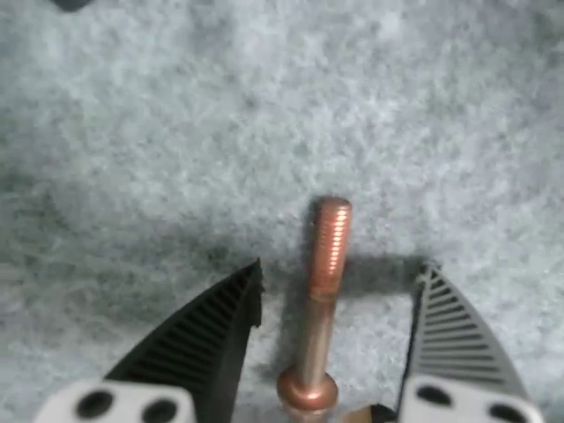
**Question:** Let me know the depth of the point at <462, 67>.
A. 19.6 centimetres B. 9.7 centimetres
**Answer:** B. 9.7 centimetres

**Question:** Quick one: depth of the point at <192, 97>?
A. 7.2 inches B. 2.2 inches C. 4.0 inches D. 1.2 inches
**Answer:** C. 4.0 inches

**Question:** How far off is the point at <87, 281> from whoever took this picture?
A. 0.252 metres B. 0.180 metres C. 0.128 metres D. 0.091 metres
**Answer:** C. 0.128 metres

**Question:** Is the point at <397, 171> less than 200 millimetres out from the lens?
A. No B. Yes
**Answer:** B. Yes

